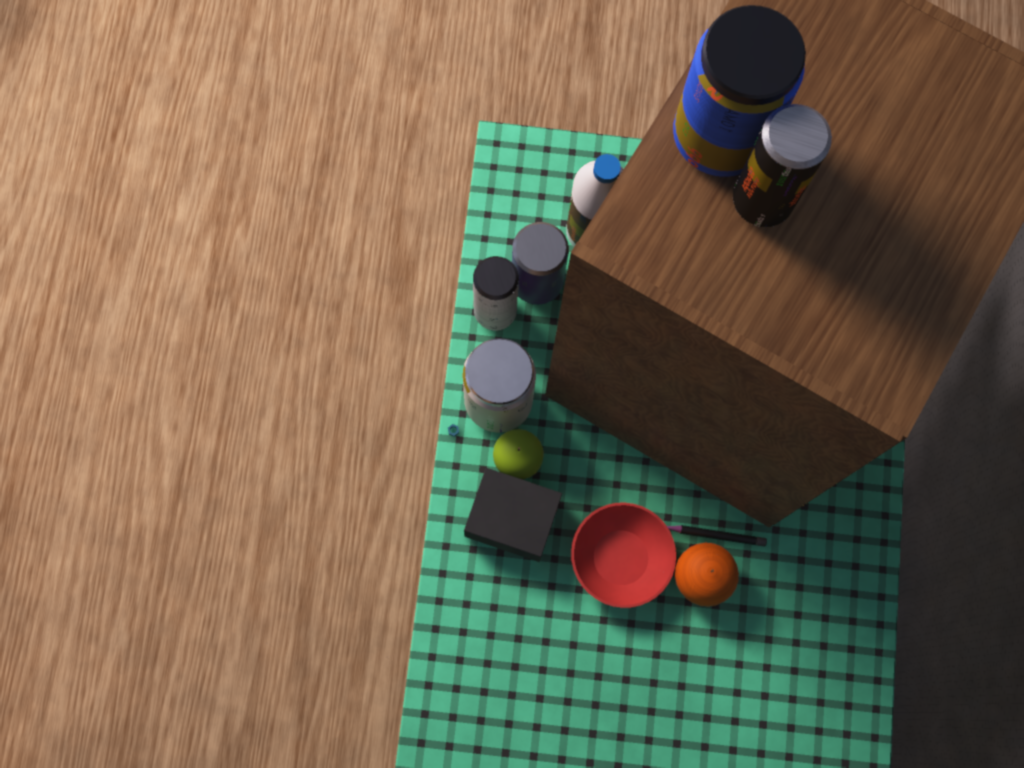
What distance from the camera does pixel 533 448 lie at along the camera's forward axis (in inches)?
61.65

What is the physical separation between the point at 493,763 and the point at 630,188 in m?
0.726

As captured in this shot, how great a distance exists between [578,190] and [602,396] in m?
0.244

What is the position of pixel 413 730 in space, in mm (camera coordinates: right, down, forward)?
(-113, 398, 1537)

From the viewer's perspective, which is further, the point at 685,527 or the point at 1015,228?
the point at 685,527

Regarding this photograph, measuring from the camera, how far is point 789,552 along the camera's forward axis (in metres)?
1.593

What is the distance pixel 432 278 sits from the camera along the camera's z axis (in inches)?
94.41

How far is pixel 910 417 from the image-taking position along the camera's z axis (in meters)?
1.098

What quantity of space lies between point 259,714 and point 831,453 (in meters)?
1.313

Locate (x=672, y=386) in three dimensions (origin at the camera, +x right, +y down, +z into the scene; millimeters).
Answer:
(157, 2, 1306)

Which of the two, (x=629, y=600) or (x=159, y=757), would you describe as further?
(x=159, y=757)

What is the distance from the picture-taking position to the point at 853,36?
1.179m

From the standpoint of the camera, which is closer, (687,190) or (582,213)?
(687,190)

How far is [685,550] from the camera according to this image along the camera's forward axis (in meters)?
1.592

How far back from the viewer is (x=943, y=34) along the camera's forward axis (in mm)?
1181

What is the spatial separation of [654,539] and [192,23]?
1482 millimetres

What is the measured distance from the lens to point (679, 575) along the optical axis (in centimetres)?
153.7

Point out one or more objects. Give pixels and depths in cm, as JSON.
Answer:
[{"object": "box", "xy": [512, 514], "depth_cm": 154.1}]
